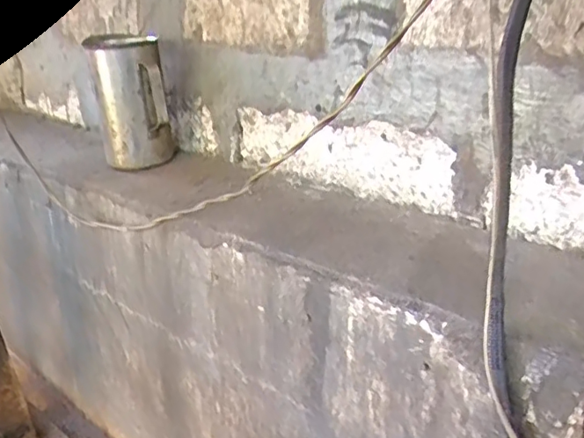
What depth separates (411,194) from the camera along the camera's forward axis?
733mm

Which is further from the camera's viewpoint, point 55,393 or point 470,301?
point 55,393

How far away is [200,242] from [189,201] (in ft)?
0.274

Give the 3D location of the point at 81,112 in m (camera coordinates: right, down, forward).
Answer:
(-0.474, -0.240, 1.272)

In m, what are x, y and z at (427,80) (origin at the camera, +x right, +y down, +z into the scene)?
(0.160, -0.164, 0.671)

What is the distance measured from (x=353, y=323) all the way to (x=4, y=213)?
0.921 m

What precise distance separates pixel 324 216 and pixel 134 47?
43.7 cm

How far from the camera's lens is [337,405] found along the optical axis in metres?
0.643

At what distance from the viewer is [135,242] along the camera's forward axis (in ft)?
2.810

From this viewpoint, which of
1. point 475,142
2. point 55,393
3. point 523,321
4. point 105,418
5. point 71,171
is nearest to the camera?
point 523,321

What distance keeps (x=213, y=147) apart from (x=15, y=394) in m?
0.588

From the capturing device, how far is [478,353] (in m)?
0.492

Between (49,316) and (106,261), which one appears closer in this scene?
(106,261)

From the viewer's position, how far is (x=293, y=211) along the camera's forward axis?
749mm

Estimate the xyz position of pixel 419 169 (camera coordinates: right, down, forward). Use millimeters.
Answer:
(161, -63, 712)

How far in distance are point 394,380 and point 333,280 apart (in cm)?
11.8

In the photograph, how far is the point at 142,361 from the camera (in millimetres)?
950

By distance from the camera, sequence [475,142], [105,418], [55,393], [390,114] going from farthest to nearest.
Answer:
1. [55,393]
2. [105,418]
3. [390,114]
4. [475,142]

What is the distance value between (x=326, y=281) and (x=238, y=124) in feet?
1.319

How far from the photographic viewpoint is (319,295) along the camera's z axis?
61.5cm

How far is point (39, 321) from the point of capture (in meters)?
1.239

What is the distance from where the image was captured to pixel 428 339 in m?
0.531

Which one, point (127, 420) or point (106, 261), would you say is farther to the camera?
point (127, 420)
